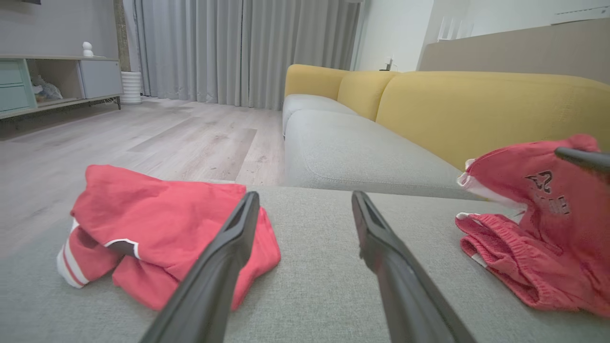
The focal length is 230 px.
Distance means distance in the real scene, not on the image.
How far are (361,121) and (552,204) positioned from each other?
1.16 metres

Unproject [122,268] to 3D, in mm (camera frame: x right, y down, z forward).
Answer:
(-163, 78, 202)

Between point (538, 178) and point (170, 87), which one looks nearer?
point (538, 178)

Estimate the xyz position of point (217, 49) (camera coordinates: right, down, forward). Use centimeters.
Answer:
(-121.6, -183.6, 317.4)

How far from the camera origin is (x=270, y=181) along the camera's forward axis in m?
1.28

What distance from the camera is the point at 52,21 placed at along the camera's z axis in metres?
1.82

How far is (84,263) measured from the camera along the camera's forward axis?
19.8cm

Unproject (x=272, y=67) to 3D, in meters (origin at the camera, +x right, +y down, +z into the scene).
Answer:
(-0.472, -1.650, 3.346)

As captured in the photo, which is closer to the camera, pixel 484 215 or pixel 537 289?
pixel 537 289

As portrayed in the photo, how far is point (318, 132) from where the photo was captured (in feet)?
3.13

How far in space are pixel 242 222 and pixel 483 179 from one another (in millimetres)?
359

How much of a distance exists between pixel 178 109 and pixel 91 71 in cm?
87.9

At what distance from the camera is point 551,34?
32.70 inches

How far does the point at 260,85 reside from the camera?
134.68 inches

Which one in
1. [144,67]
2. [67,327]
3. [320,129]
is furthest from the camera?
[144,67]

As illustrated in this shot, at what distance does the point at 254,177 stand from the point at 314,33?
9.288ft

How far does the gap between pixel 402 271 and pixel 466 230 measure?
0.29m

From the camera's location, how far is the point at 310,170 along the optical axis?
0.66 m

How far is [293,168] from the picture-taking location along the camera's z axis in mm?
773

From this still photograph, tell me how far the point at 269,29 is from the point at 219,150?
2395mm

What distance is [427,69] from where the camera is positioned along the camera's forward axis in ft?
5.31

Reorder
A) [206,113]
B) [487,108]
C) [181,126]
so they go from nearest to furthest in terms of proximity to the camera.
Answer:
1. [487,108]
2. [181,126]
3. [206,113]
